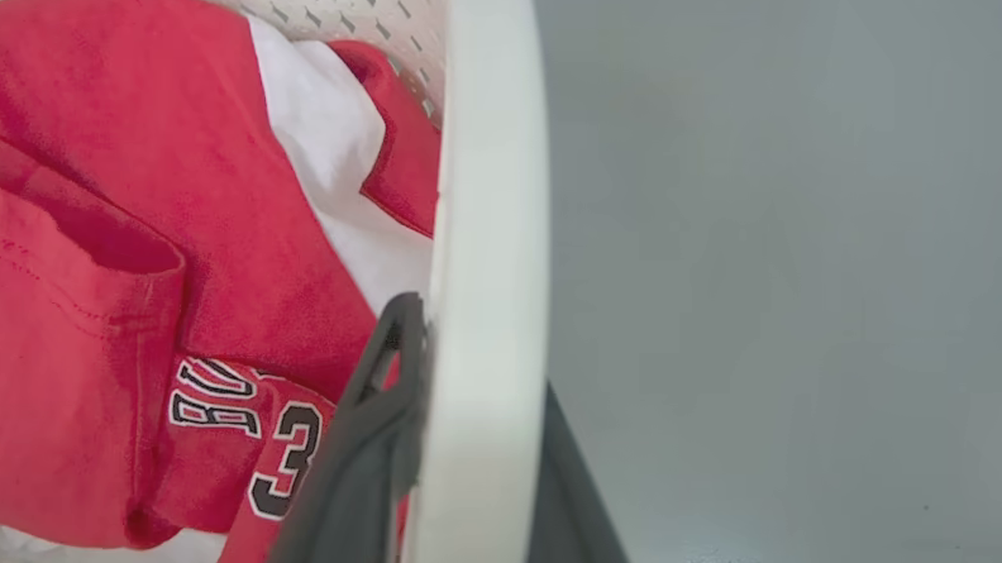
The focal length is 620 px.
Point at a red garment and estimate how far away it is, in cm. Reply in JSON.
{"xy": [101, 329], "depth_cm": 14.4}
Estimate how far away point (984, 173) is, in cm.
35.9
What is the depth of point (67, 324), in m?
0.15
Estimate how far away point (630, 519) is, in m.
0.36
